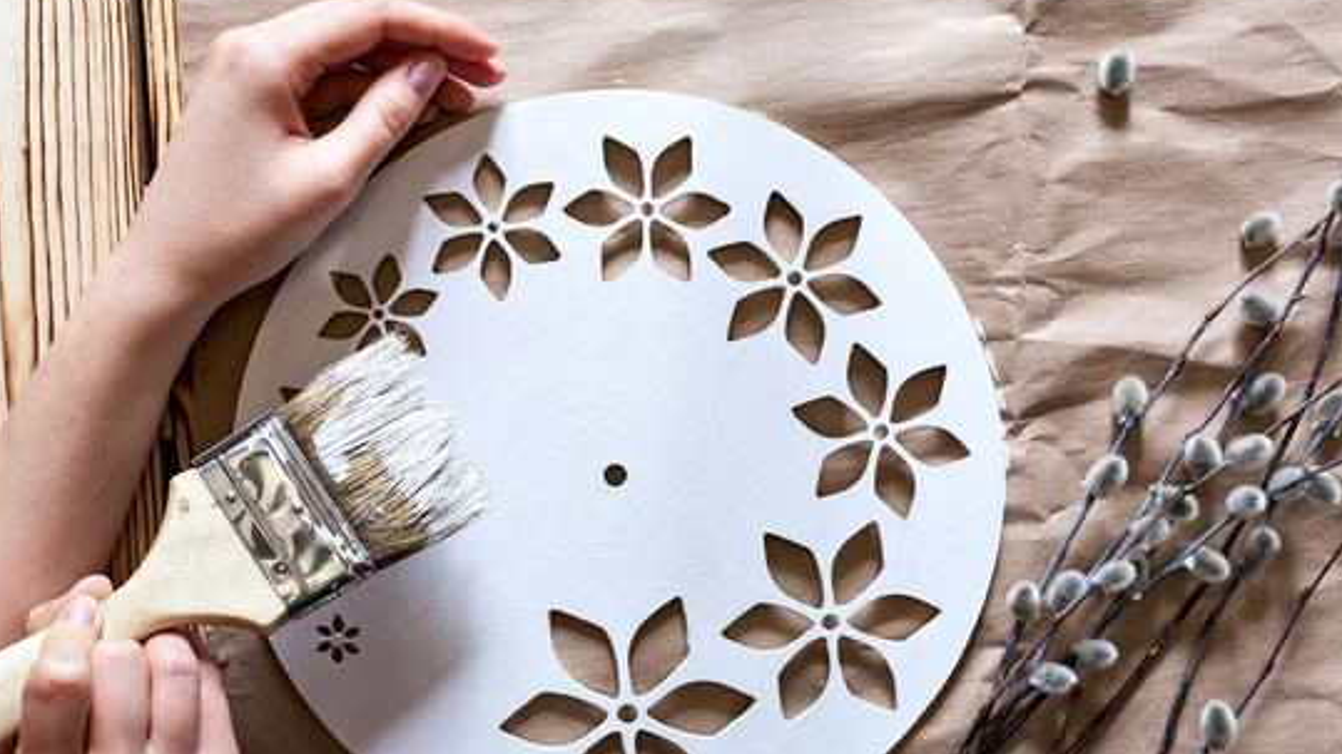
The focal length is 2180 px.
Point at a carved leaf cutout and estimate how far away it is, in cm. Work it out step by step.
Location: (553, 720)
Endpoints: (504, 725), (606, 715)
Span in pixels = √((606 − 504)² + (725 − 715)²) = 102 px
True span ≈ 4.0 cm
Depth = focal length × true span ÷ span in pixels = 2180 × 4.0 ÷ 102 = 85.5 cm
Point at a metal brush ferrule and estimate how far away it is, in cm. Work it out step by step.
Location: (285, 513)
Endpoints: (230, 436), (337, 591)
Span in pixels = √((337 − 230)² + (591 − 436)²) = 188 px
True span ≈ 6.8 cm
Depth = focal length × true span ÷ span in pixels = 2180 × 6.8 ÷ 188 = 78.9 cm
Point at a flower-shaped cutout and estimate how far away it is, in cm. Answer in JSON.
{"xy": [628, 712], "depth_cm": 85.7}
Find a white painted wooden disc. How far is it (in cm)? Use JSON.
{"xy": [671, 451], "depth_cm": 85.8}
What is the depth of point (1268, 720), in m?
0.858
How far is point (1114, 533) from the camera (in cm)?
85.9
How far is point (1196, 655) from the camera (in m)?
0.852
